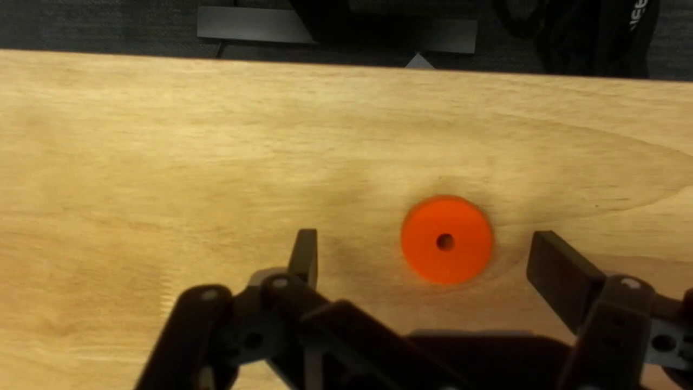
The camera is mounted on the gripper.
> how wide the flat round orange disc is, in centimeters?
3.8 cm
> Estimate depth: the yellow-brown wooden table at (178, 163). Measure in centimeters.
18.0 cm
